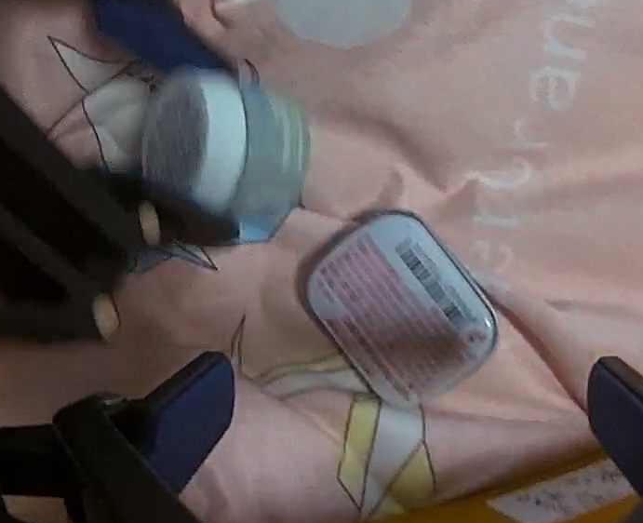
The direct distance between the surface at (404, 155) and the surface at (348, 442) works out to 9.7 cm.
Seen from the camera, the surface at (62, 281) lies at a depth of 12.2 cm.
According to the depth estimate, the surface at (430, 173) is 23.0 cm from the camera.
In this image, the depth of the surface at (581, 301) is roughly 22.3 cm.
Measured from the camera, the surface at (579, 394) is 22.6 cm away.
